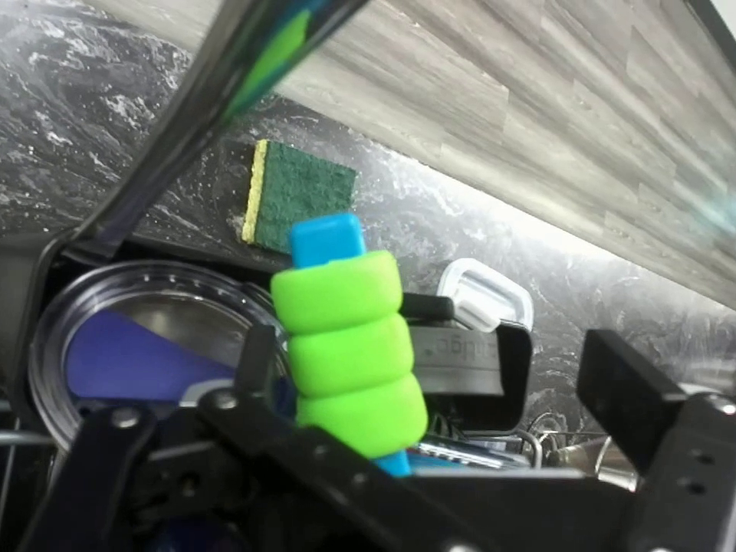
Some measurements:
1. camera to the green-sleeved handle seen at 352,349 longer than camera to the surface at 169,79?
no
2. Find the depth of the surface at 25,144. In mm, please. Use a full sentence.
Seen from the camera, the surface at 25,144 lies at a depth of 279 millimetres.
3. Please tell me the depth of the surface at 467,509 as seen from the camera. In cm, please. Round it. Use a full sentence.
Seen from the camera, the surface at 467,509 lies at a depth of 8 centimetres.
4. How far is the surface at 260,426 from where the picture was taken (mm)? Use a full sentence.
In camera coordinates, the surface at 260,426 has a depth of 104 millimetres.
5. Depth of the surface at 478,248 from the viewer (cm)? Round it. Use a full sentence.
The camera sees the surface at 478,248 at a depth of 57 centimetres.
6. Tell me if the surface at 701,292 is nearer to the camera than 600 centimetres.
yes
